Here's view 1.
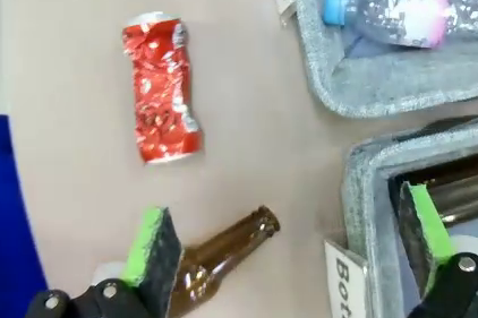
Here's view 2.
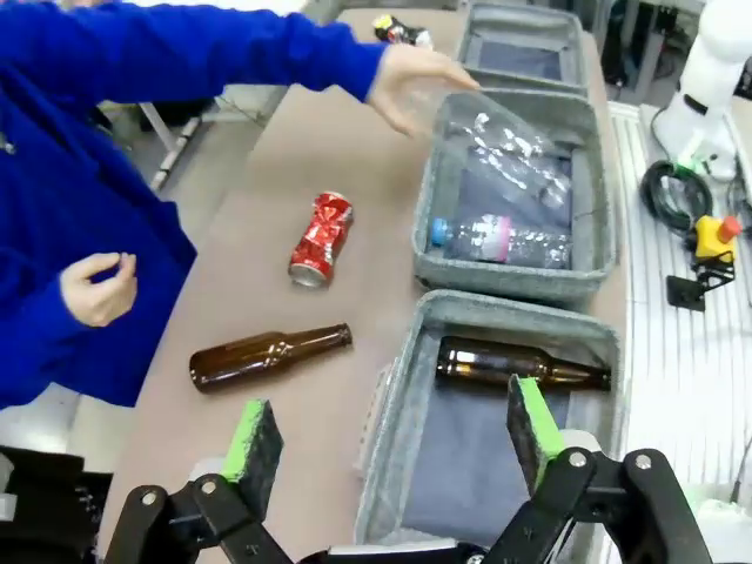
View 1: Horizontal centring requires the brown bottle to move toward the left.
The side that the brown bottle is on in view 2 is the left.
